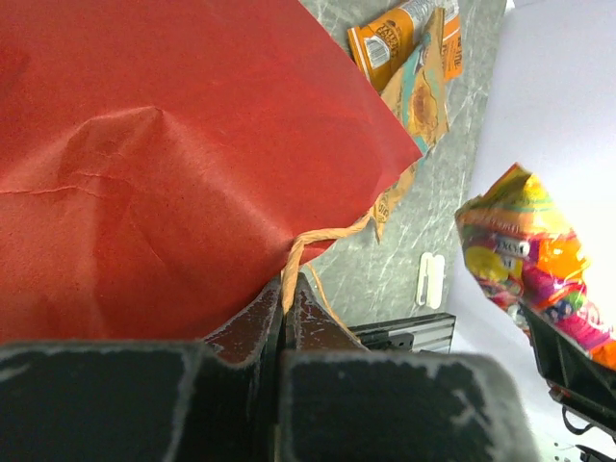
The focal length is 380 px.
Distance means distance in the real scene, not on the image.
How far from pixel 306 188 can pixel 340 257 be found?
402 millimetres

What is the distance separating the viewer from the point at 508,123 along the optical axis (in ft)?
2.69

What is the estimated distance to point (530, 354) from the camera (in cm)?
76.3

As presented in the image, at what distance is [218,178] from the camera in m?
0.15

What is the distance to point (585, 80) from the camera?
2.374ft

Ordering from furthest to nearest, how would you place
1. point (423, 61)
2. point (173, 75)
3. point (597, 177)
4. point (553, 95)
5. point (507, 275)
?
point (553, 95)
point (597, 177)
point (423, 61)
point (507, 275)
point (173, 75)

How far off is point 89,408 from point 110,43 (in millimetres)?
162

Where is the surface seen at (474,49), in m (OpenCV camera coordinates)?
(0.329, -0.362, 0.735)

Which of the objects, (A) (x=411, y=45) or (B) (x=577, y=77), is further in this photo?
(B) (x=577, y=77)

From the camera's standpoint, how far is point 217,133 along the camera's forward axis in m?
0.16

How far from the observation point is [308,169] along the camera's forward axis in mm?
176

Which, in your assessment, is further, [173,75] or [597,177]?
[597,177]

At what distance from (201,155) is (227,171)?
12mm

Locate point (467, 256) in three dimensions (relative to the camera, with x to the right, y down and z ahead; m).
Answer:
(0.136, 0.019, 0.319)

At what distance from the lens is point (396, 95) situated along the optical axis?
492 millimetres

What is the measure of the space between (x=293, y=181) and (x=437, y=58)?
509 mm

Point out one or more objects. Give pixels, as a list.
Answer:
- tan handle (327, 234)

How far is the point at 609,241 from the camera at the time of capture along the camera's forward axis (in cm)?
68.0
